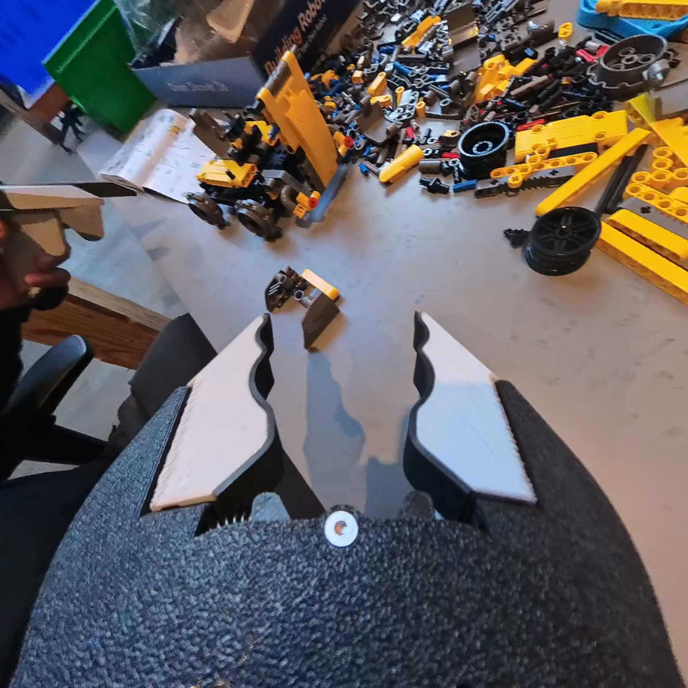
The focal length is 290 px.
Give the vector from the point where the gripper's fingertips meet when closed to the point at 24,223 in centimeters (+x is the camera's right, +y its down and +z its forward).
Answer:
(-28.7, -9.4, 10.7)

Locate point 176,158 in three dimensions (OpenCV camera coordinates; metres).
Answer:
(-0.227, -0.252, 0.392)

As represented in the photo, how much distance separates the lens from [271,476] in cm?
7.3

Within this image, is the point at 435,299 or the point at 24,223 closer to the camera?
the point at 435,299

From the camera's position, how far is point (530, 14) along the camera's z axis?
0.238 metres

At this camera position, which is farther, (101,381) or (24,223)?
(101,381)

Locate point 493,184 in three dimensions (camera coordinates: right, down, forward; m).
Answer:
(0.099, -0.106, 0.191)

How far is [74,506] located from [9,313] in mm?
220

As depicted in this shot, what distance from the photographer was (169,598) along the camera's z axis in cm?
4.3

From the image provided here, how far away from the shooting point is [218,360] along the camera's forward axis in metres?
0.100

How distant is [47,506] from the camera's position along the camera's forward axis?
0.255 metres

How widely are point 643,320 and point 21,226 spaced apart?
463 mm

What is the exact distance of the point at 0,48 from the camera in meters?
0.593

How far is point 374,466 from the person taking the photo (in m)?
0.167

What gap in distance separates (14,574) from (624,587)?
0.351 metres

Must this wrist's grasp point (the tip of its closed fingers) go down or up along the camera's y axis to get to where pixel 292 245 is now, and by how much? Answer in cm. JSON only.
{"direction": "up", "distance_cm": 7.4}

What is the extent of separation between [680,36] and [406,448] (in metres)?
0.310

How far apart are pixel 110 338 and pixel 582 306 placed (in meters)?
1.236

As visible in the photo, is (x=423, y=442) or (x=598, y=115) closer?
(x=423, y=442)

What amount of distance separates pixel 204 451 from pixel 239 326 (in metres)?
0.195

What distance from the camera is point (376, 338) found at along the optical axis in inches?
7.68

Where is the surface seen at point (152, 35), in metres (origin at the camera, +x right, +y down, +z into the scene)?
(-0.279, -0.450, 0.420)

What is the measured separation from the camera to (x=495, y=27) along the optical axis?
24.8cm

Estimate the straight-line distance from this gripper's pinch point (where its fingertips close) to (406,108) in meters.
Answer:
0.226

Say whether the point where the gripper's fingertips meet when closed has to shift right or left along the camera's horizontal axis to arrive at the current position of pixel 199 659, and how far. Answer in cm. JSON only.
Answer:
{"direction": "left", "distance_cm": 1.9}

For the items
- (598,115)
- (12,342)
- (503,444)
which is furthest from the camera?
(12,342)

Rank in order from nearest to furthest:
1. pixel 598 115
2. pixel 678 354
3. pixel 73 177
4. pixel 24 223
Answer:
pixel 678 354
pixel 598 115
pixel 24 223
pixel 73 177
